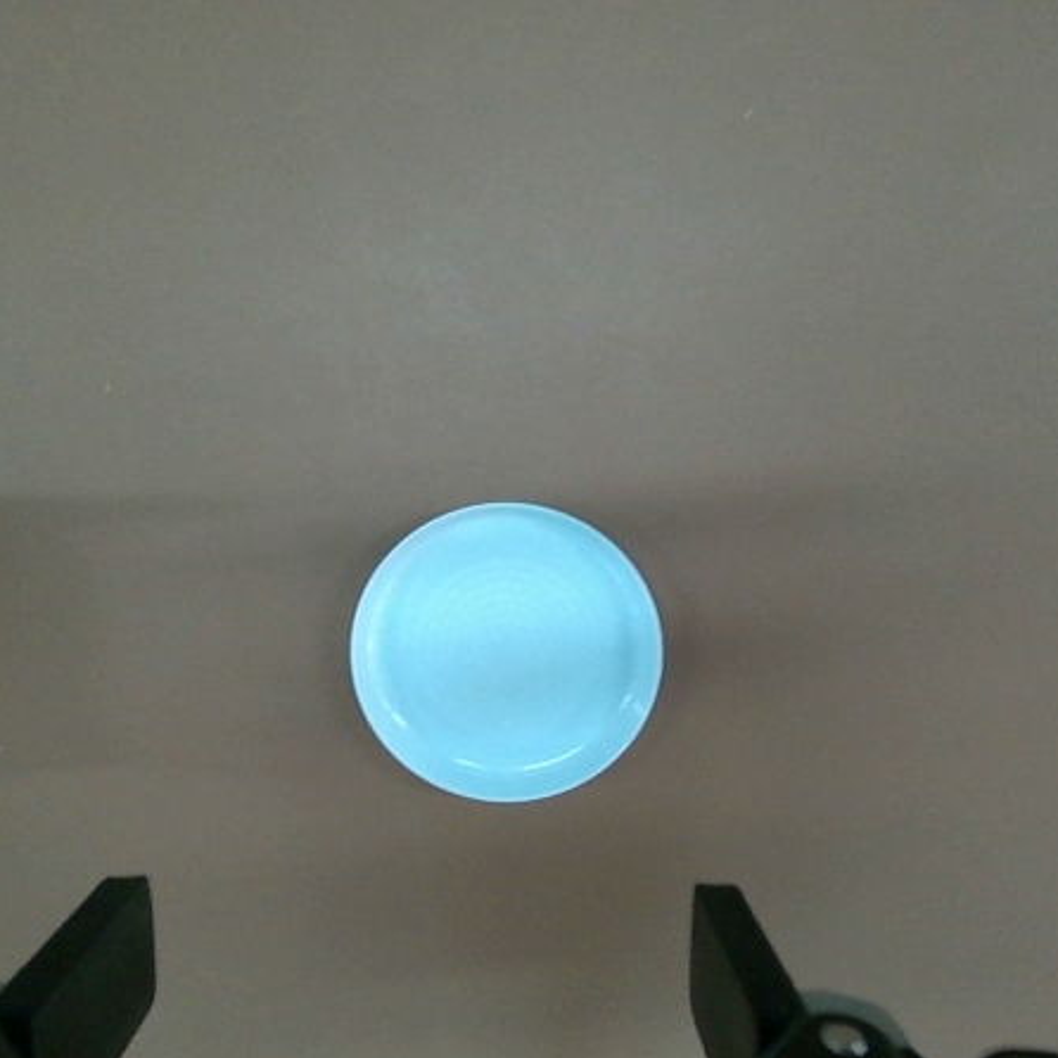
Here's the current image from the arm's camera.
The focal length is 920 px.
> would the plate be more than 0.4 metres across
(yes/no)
No.
